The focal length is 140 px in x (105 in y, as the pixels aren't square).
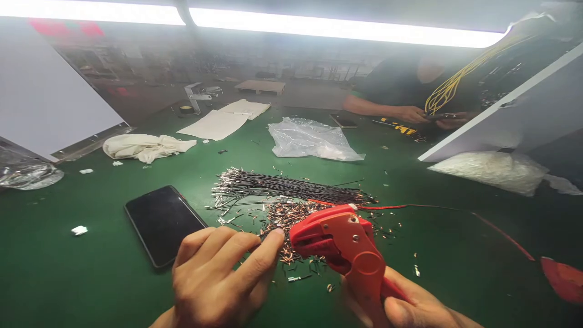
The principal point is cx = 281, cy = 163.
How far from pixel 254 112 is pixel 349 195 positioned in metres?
0.593

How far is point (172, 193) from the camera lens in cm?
28.4

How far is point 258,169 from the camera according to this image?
0.369 m

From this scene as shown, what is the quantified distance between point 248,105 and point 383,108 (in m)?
0.614

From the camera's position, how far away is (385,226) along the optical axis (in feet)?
0.874

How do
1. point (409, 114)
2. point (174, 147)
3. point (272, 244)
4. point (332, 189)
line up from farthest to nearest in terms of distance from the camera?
point (409, 114) > point (174, 147) > point (332, 189) > point (272, 244)

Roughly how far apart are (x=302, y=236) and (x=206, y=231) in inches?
3.42

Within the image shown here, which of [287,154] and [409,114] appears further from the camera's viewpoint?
[409,114]

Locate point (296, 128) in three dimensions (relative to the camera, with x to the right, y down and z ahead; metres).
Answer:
(0.046, -0.137, 0.428)

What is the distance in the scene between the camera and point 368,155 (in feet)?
1.489

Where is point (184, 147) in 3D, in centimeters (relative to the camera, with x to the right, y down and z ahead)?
(-27.9, -5.9, 41.6)

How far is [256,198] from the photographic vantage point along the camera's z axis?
11.83 inches

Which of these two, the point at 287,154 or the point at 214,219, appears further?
the point at 287,154

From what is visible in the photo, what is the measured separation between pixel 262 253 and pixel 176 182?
0.988 ft

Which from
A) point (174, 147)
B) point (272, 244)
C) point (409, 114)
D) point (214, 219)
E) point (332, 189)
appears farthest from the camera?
point (409, 114)

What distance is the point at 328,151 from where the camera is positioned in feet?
1.308

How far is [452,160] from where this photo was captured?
0.395m

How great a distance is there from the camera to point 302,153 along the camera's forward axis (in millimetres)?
414

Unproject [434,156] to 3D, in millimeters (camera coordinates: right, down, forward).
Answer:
(445, -25, 418)

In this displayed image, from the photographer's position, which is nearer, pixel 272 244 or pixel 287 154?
pixel 272 244

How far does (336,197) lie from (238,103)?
71.3cm

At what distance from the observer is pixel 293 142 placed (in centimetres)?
43.7

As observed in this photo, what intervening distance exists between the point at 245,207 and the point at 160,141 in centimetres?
33.1
